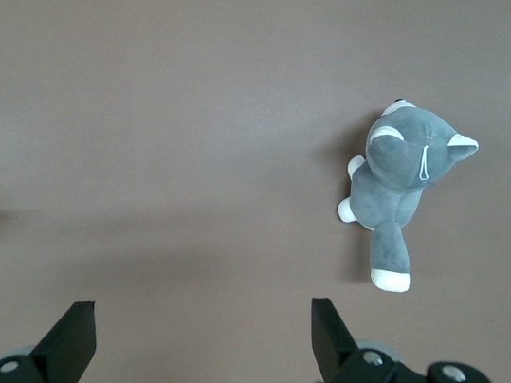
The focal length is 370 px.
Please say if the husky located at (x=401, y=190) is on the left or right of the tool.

right

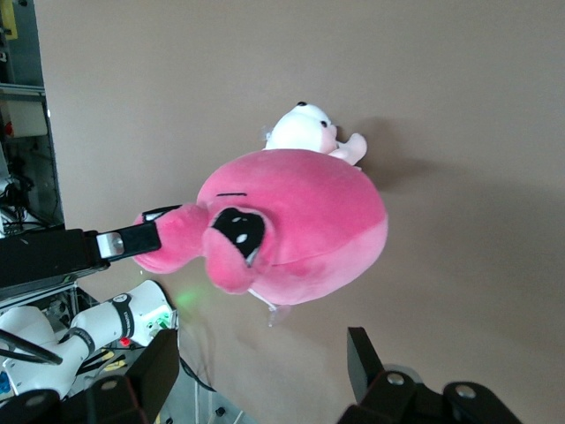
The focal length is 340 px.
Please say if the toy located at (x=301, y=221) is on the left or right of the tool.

right

